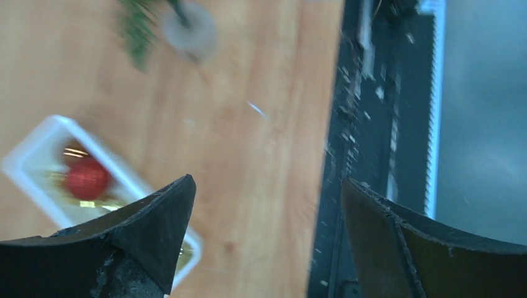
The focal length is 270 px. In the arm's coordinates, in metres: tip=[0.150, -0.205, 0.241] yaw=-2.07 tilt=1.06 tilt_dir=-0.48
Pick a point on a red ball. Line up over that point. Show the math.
Red ball: pixel (88, 178)
Where the gripper would land: (271, 191)
Error right in the image ~ -0.230 m
Error up in the image ~ 0.012 m
Image right, in the arm's axes = (cos(yaw), sin(yaw)) = (cos(-2.07), sin(-2.07)) = (-0.479, -0.878)
Image up, in the arm's axes = (-sin(yaw), cos(yaw)) = (0.878, -0.479)
Move = error right * image right + error up * image up = -0.230 * (-0.479, -0.878) + 0.012 * (0.878, -0.479) = (0.121, 0.196) m
Goal = tip + move = (0.150, -0.205) + (0.121, 0.196) = (0.271, -0.009) m
Length of the move = sqrt(0.121**2 + 0.196**2) = 0.230 m
Lined up before the move (within 0.02 m)? 0.230 >= 0.02, so no
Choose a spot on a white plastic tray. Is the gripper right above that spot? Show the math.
White plastic tray: pixel (33, 158)
Where the gripper would land: (271, 191)
Error right in the image ~ -0.327 m
Error up in the image ~ 0.039 m
Image right, in the arm's axes = (cos(yaw), sin(yaw)) = (cos(-2.07), sin(-2.07)) = (-0.479, -0.878)
Image up, in the arm's axes = (-sin(yaw), cos(yaw)) = (0.878, -0.479)
Move = error right * image right + error up * image up = -0.327 * (-0.479, -0.878) + 0.039 * (0.878, -0.479) = (0.191, 0.268) m
Goal = tip + move = (0.150, -0.205) + (0.191, 0.268) = (0.341, 0.063) m
Length of the move = sqrt(0.191**2 + 0.268**2) = 0.329 m
Lined up (within 0.02 m)? 0.329 >= 0.02, so no
